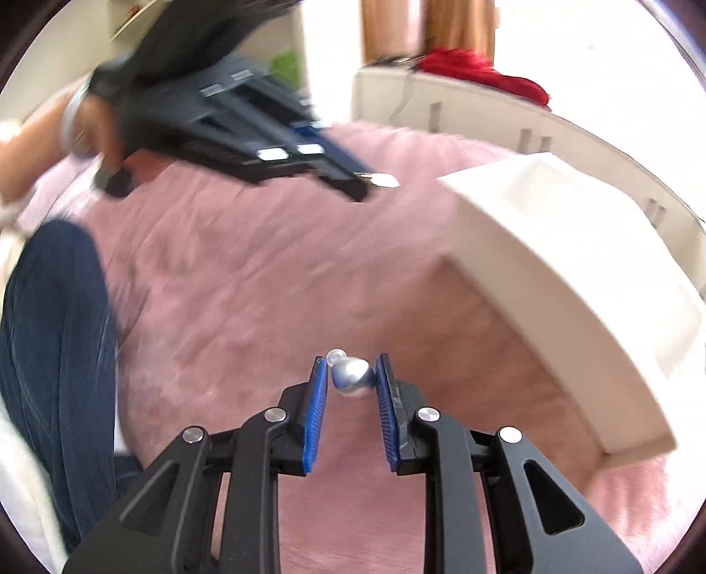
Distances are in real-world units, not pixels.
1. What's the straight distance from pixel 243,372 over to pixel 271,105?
21.1cm
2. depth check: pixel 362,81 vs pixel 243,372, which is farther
pixel 362,81
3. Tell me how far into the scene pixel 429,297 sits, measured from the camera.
25.1cm
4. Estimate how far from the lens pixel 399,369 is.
21.2cm
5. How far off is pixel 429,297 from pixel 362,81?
97.8cm
